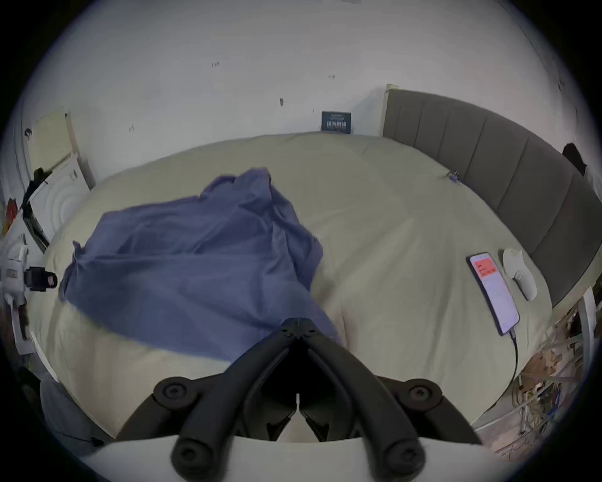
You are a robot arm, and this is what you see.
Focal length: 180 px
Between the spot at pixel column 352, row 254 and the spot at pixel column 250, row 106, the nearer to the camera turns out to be the spot at pixel column 352, row 254.
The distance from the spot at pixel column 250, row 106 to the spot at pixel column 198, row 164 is 49 cm.
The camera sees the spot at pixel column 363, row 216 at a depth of 30 cm.
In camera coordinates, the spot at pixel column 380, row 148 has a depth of 59 cm.
